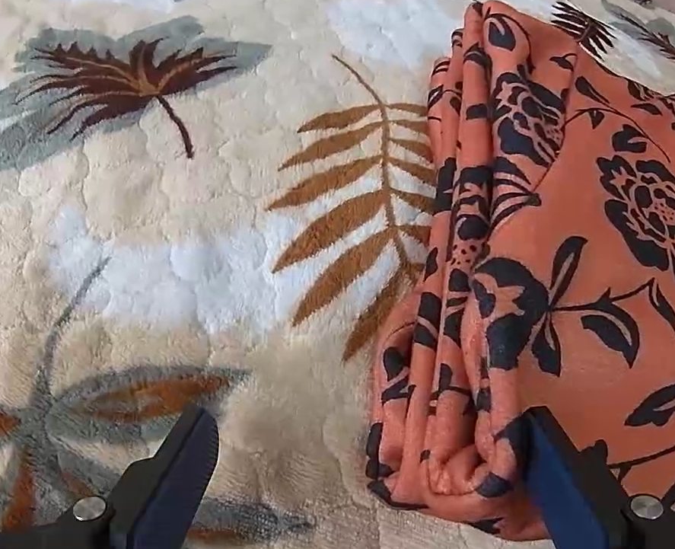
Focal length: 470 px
Distance of the surface at (227, 100) from the lens in mm? A rough figure will do. -> around 206 millimeters
For this image, determine the depth of the surface at (148, 154). Report lengths in mm. A rough figure will do. -> around 183 millimeters
Measured from the camera, is the surface at (160, 378) farther than the surface at (644, 478)? (Y/N) -> Y
I'd like the distance from the camera to the surface at (361, 164). Report lengths in mm. A rough figure will do. -> around 197 millimeters
Give me the depth of the surface at (163, 53). Report lengths in mm. A rough figure will do. -> around 217 millimeters
Estimate how far from the lens the surface at (369, 367) is. Report lengths in mm. A rough figure will do. -> around 151 millimeters
